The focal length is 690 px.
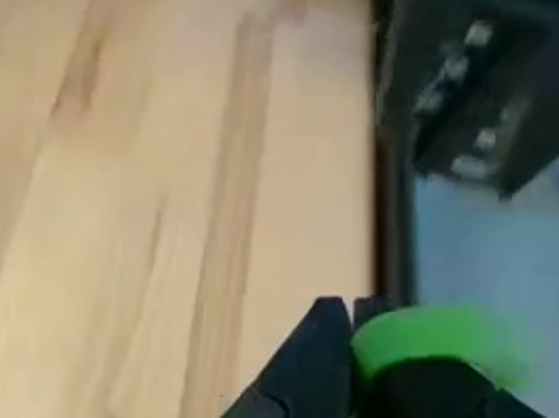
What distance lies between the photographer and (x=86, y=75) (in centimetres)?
39.2

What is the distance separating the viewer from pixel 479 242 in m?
1.46

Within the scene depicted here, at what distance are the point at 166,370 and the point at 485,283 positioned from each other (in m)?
1.19

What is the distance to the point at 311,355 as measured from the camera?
82 millimetres

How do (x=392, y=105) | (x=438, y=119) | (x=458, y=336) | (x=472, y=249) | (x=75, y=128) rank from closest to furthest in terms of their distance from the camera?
(x=458, y=336)
(x=392, y=105)
(x=75, y=128)
(x=438, y=119)
(x=472, y=249)

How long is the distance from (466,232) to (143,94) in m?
1.18

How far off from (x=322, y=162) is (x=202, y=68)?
93 mm

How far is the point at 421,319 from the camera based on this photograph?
0.295ft

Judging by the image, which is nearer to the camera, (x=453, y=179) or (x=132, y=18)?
(x=132, y=18)

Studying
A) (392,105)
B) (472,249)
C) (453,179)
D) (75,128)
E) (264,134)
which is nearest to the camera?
(392,105)

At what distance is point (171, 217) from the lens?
14.23 inches

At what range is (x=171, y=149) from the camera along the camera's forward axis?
1.261 feet

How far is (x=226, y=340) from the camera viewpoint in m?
0.34

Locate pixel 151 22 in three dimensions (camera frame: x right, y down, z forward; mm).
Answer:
(-80, -117, 429)

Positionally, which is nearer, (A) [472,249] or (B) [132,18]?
(B) [132,18]

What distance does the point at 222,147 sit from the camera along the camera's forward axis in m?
0.40

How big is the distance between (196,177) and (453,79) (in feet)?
0.98

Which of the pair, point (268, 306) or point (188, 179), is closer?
point (268, 306)

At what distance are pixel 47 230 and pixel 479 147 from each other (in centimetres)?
42.3

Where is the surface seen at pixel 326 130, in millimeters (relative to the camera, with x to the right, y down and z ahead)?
(29, -49, 429)

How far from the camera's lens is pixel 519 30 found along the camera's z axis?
1.769ft

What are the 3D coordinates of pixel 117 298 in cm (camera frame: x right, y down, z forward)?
(-7.8, 4.3, 32.9)

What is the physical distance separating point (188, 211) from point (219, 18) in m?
0.15
